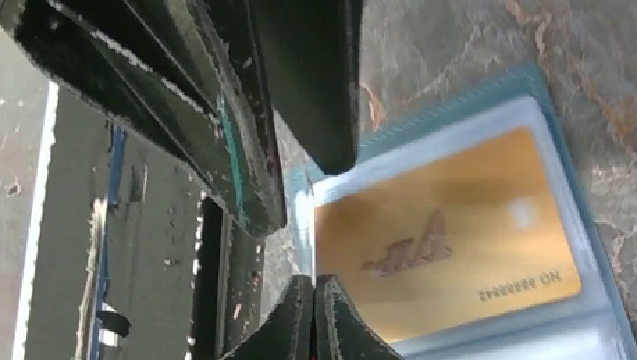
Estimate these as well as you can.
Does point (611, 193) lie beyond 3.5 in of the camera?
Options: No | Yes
Yes
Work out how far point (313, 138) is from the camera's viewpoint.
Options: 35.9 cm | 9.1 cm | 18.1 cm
18.1 cm
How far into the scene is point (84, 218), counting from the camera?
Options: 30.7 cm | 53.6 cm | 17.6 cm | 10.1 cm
30.7 cm
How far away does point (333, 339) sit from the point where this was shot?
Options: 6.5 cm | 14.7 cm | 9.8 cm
9.8 cm
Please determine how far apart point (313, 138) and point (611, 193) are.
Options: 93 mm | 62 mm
93 mm
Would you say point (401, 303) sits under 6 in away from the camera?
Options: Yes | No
No
